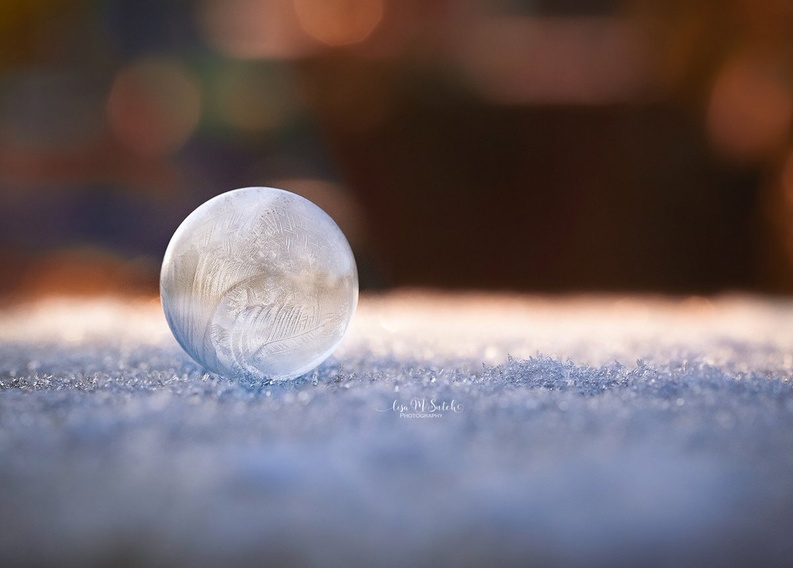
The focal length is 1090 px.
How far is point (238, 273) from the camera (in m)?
0.219
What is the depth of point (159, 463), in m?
0.194
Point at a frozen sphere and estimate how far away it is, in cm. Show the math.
Position in the image: (259, 284)
Endpoints: (162, 268), (356, 301)
Span in the image = sqrt((356 - 162)**2 + (301 - 268)**2) = 197 px
Real span ~ 4.0 cm
Distance from the camera = focal length * real span / span in the image = 1090 * 4.0 / 197 = 22.1 cm
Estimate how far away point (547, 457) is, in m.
0.198
